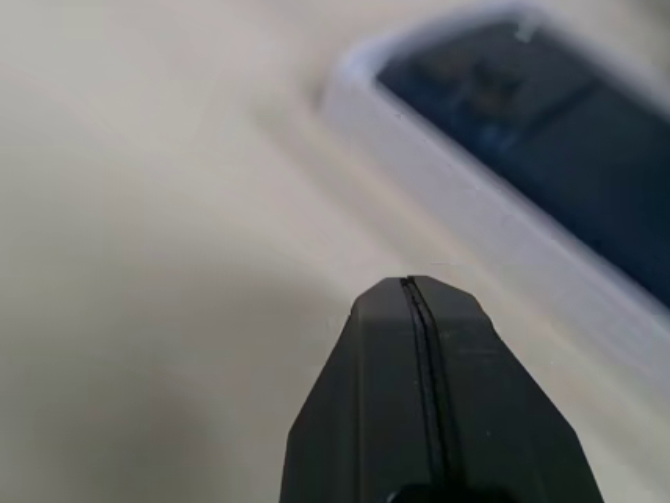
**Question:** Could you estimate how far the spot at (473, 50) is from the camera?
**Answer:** about 169 mm

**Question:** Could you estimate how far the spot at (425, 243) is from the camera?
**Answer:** about 139 mm

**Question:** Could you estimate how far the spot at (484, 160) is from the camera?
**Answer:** about 144 mm

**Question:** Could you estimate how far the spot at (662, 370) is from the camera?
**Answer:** about 122 mm

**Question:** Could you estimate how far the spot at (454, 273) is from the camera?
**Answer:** about 136 mm

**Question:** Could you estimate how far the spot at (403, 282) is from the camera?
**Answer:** about 87 mm

